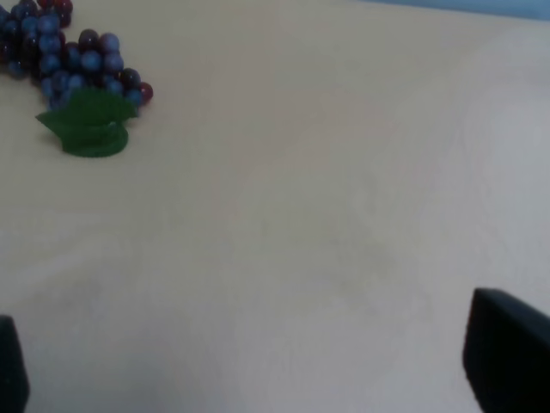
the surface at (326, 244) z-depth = 43 centimeters
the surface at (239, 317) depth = 39 centimeters
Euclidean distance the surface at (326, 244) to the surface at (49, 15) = 34 centimeters
